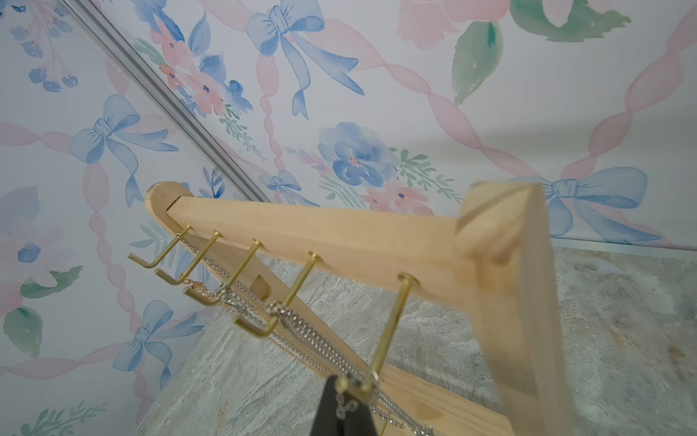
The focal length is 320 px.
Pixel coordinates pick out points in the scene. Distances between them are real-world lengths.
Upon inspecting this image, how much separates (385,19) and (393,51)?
1.31 inches

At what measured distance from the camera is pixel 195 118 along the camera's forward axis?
710 mm

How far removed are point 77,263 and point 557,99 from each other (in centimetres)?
79.8

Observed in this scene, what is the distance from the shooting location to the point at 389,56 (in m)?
0.373

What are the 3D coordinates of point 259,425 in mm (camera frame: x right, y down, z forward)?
(-138, 300, 493)

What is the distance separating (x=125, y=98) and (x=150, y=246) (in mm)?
291

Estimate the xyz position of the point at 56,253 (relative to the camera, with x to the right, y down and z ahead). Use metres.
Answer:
(-0.529, 0.060, 0.570)

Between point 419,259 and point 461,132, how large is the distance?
0.363 metres

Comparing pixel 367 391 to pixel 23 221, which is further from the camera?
pixel 23 221

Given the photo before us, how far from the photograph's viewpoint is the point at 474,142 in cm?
40.5

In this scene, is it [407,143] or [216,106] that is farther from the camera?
[216,106]

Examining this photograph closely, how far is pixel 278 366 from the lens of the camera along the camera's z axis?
21.39 inches

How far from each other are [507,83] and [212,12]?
413 millimetres

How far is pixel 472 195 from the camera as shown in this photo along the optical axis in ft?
0.225

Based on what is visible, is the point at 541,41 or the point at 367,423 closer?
the point at 367,423

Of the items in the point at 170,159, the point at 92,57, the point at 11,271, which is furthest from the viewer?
the point at 170,159

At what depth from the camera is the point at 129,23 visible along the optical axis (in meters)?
0.563

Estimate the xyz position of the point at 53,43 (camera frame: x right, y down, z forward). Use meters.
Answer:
(-0.520, -0.287, 0.549)

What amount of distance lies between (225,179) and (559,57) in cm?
72.3

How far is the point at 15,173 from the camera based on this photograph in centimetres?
52.2

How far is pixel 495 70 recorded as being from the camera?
0.326 metres

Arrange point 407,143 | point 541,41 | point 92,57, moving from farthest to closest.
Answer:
1. point 92,57
2. point 407,143
3. point 541,41

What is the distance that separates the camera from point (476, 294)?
0.223ft
